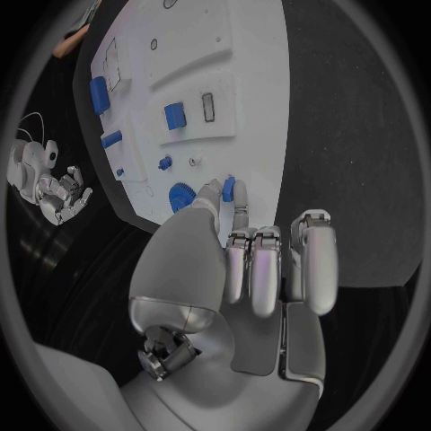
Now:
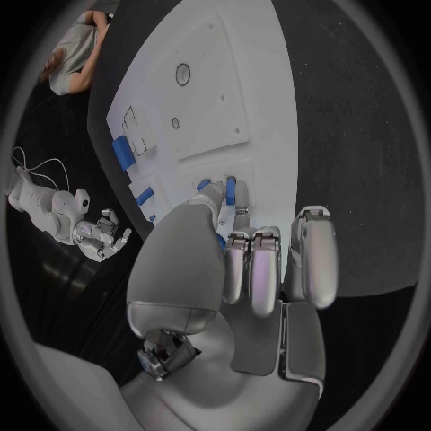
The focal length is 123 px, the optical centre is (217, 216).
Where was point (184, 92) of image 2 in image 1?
[169, 14]
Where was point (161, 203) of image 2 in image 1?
[129, 148]
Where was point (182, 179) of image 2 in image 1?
[152, 110]
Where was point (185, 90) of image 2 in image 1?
[170, 11]
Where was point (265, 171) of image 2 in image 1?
[248, 88]
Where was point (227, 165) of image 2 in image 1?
[203, 80]
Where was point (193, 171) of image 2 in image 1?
[165, 97]
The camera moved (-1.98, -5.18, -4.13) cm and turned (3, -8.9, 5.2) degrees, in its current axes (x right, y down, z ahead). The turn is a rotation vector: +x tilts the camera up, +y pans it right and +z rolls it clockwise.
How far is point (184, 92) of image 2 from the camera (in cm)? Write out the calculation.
Match in image 1: (169, 14)
Lens distortion: too large to triangulate
Estimated depth ≈ 10.8 cm
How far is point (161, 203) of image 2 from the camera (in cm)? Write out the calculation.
Match in image 1: (129, 148)
Lens distortion: too large to triangulate
Estimated depth ≈ 24.6 cm
